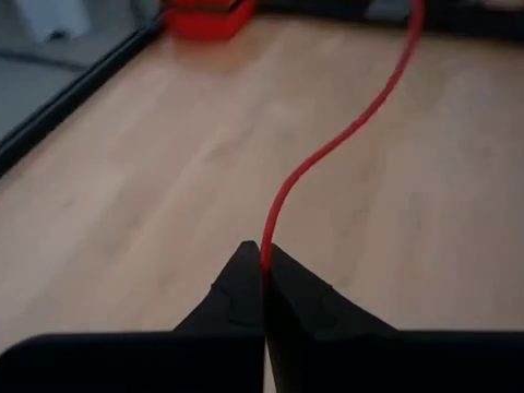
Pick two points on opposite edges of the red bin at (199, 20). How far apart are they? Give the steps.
Actual size ≈ 12.0 cm
Edge pixels: (165, 20), (248, 20)
Apparent size = 248 - 165 = 83 px
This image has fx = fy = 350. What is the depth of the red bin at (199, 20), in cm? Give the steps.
Depth = focal length · actual size / apparent size = 350 · 12.0 / 83 = 50.6 cm
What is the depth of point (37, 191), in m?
0.339
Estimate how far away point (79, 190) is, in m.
0.336
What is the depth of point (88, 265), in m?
0.282
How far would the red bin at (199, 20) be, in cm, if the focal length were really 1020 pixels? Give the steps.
Depth = focal length · actual size / apparent size = 1020 · 12.0 / 83 = 147.5 cm
